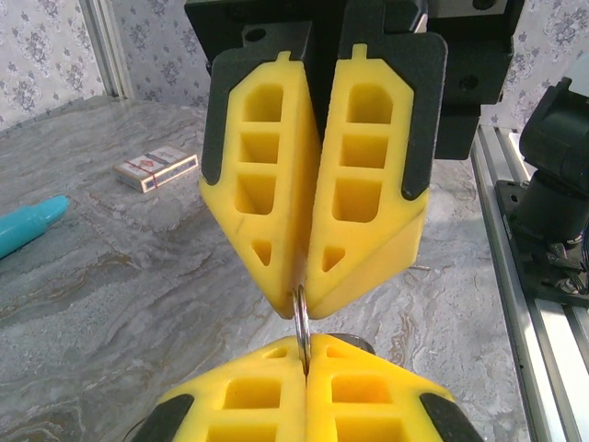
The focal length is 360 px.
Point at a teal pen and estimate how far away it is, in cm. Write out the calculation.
Location: (28, 223)
Edge pixels: (21, 207), (38, 236)
Apparent size = √((38 − 21)² + (236 − 207)²) = 34 px
Actual size ≈ 3.2 cm
Distance from the camera = focal length × actual size / apparent size = 360 × 3.2 / 34 = 33.9 cm
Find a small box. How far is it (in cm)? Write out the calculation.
Location: (152, 169)
Edge pixels: (122, 182), (194, 154)
Apparent size = √((194 − 122)² + (182 − 154)²) = 77 px
Actual size ≈ 9.6 cm
Distance from the camera = focal length × actual size / apparent size = 360 × 9.6 / 77 = 44.9 cm
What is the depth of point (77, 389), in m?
0.243
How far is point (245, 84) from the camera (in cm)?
9.5
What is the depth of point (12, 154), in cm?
50.9
